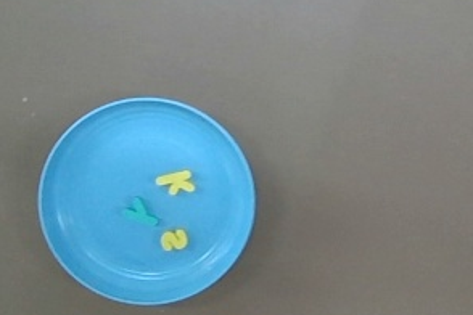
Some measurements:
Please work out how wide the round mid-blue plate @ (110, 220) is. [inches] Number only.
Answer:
7.8
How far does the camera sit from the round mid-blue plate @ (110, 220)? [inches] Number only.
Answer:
23.4
